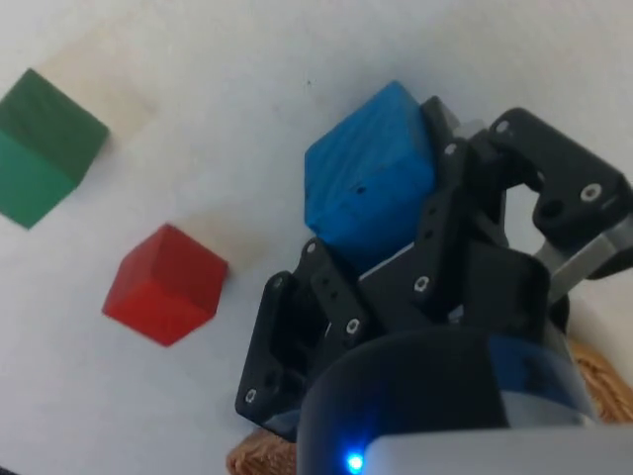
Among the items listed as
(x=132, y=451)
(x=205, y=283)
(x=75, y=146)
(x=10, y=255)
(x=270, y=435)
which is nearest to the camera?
(x=75, y=146)

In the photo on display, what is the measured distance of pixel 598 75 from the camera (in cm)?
29.4

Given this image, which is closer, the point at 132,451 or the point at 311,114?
the point at 311,114

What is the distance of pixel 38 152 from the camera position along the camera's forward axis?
0.927ft

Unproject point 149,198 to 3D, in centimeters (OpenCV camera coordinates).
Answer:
(-10.1, -3.0, 36.2)

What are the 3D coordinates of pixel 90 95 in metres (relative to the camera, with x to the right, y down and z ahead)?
(-0.118, -0.079, 0.315)

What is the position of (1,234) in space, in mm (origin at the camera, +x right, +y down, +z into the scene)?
(-204, -9, 390)

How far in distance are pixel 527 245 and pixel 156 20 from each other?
0.25 meters

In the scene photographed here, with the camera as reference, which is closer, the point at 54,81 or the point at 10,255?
the point at 54,81

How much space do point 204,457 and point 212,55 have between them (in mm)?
431

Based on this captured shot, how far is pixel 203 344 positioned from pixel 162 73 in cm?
23.0

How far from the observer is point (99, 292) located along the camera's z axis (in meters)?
0.43

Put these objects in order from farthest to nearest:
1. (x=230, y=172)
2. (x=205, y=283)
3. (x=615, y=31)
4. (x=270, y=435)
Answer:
(x=270, y=435)
(x=205, y=283)
(x=230, y=172)
(x=615, y=31)

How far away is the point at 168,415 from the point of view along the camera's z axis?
1.781 feet

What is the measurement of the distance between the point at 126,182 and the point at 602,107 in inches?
10.35

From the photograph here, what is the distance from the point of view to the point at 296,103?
0.31 meters

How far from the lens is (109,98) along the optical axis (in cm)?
31.5

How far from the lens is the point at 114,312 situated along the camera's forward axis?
1.184ft

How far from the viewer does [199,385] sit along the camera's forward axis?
1.662 feet

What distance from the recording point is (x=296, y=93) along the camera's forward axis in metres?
0.31

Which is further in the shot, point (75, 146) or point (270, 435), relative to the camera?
point (270, 435)

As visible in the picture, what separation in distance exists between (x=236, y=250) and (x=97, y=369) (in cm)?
19.3

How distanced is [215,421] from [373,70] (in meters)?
0.37
